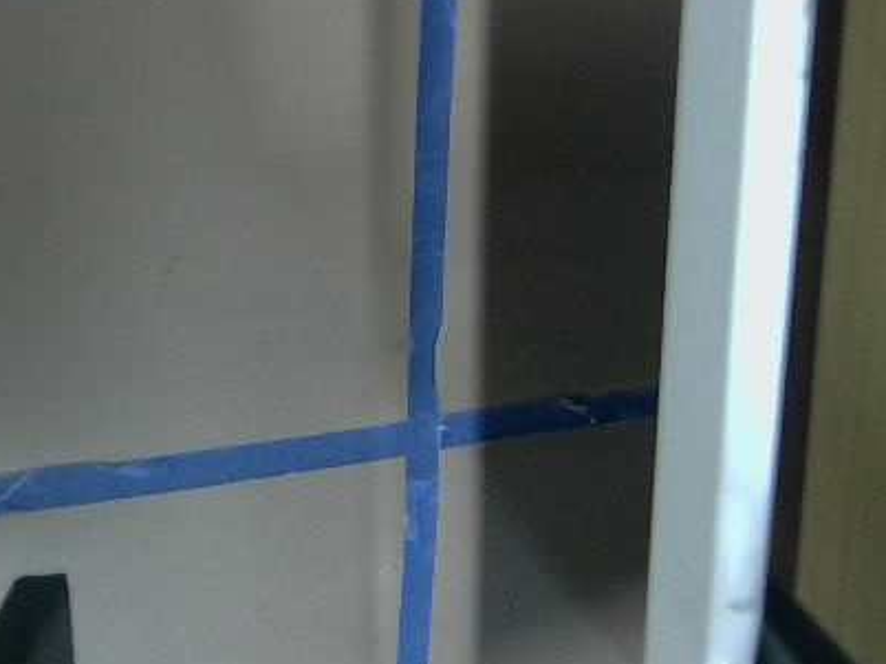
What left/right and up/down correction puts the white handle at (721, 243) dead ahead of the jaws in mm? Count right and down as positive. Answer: (+45, -57)
